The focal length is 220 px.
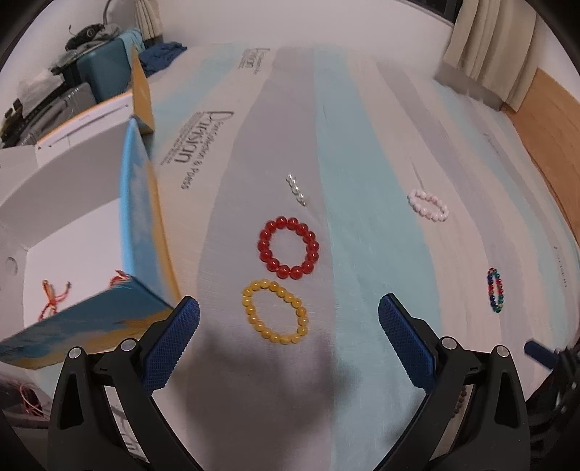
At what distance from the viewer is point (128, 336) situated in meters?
0.164

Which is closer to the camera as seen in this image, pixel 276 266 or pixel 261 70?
pixel 276 266

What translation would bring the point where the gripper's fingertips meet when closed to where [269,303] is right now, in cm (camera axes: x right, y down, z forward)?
(-1.9, 3.1, 9.0)

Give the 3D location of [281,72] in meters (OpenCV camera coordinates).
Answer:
(-0.023, -0.563, 0.605)

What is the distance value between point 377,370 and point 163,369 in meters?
0.207

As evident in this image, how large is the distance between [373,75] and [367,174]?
655mm

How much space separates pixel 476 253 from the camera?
274mm

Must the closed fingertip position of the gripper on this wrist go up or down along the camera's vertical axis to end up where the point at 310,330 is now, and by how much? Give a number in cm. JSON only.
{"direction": "down", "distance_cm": 5.7}

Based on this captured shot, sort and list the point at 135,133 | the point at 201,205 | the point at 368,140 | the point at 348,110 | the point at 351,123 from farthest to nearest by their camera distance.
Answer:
1. the point at 348,110
2. the point at 351,123
3. the point at 368,140
4. the point at 201,205
5. the point at 135,133

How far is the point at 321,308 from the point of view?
22.2cm

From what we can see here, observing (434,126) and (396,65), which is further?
(396,65)

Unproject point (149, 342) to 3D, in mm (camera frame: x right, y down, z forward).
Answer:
(-53, 40, 67)

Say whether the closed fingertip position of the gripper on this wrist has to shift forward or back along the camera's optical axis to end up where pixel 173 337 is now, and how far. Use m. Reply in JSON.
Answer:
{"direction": "back", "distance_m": 0.051}

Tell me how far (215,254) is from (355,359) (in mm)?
190

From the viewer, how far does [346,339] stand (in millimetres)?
207

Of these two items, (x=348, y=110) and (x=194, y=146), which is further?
(x=348, y=110)

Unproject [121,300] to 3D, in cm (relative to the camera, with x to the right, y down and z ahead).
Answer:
(-11.1, 4.2, 11.5)

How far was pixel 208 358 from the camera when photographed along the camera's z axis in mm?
186

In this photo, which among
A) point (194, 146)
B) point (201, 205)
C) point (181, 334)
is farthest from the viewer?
point (194, 146)

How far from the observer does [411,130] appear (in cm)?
47.3

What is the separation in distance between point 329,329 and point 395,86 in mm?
883

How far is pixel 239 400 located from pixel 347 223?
9.49 inches

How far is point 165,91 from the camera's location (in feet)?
1.698

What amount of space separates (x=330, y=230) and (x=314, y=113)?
1.074 ft

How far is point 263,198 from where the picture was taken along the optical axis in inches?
11.58

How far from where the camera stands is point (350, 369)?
0.626ft

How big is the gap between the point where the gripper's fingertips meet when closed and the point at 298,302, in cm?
9.7
